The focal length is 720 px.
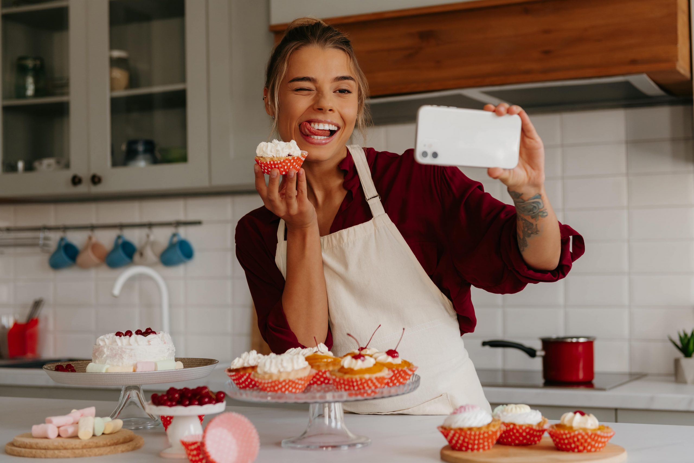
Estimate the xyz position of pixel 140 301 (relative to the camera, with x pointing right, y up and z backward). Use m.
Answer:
(-0.84, -0.29, -2.94)

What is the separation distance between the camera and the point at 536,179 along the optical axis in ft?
3.47

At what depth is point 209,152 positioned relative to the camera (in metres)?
2.54

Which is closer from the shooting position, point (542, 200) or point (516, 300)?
point (542, 200)

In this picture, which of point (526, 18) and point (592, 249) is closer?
point (526, 18)

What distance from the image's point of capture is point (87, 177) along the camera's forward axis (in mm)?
2730

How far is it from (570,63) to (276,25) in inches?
37.3

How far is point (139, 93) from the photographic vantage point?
2721 millimetres

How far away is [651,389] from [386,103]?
1.14m

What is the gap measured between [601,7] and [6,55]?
7.57 ft

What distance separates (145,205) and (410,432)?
2126 millimetres

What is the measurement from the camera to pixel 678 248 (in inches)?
90.3

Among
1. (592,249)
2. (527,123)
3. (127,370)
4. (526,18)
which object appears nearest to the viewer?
(527,123)

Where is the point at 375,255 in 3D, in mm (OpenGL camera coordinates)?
(57, -47, -1414)

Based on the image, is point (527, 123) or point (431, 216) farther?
point (431, 216)

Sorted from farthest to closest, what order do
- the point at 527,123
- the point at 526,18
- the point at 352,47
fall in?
the point at 526,18 > the point at 352,47 > the point at 527,123

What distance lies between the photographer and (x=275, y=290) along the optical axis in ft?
4.94

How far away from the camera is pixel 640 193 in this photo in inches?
91.9

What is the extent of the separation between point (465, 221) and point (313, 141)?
336 mm

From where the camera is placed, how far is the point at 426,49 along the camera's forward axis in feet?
6.91

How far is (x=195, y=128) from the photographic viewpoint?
2.56 metres

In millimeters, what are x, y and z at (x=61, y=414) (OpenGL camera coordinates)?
(-535, -342, -1352)

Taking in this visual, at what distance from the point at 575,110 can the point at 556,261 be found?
141 cm
